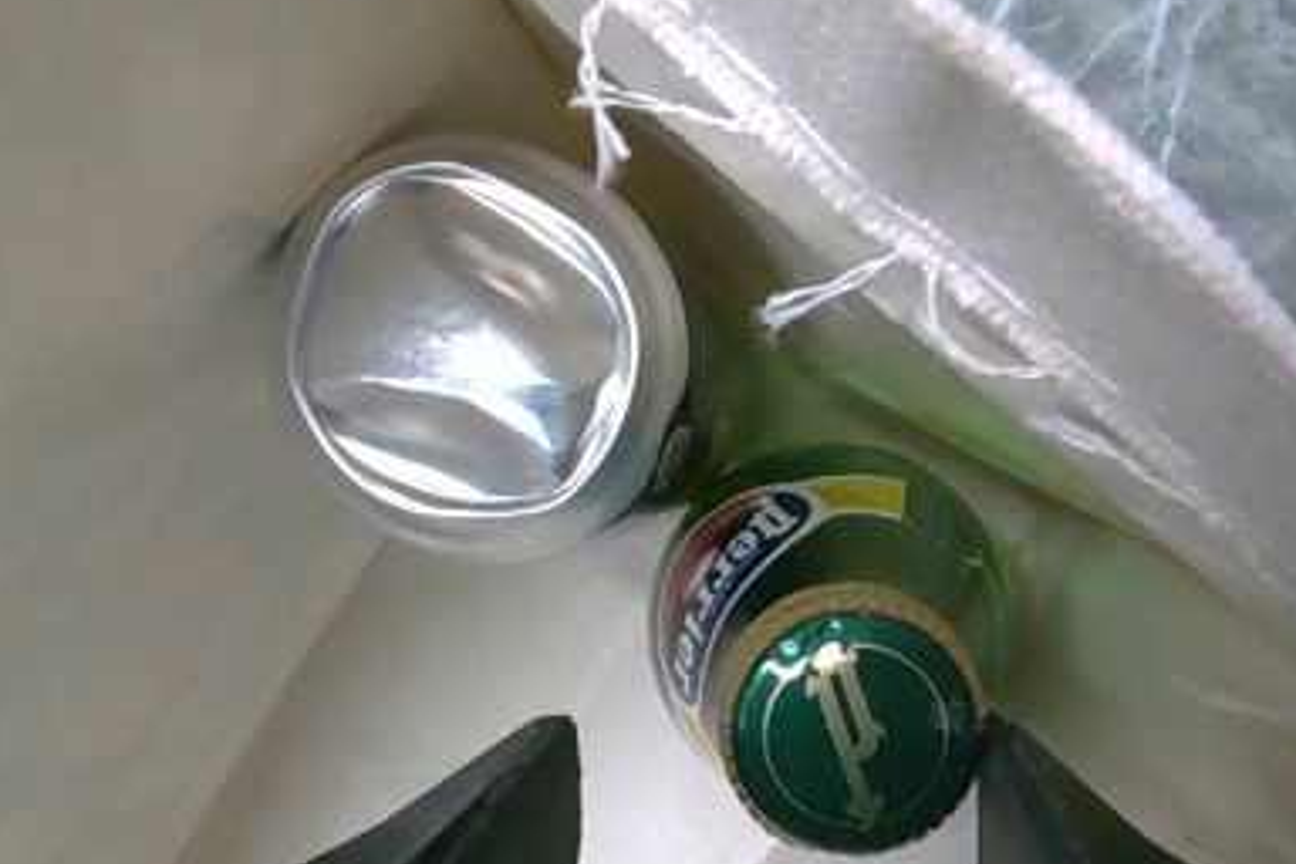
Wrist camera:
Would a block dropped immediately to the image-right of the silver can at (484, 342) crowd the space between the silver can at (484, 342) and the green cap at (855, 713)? yes
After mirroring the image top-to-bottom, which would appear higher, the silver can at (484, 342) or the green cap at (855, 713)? the green cap
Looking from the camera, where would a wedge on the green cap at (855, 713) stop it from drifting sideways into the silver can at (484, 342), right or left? left
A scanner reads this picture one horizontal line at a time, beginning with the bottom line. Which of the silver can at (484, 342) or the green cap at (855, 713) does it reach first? the green cap
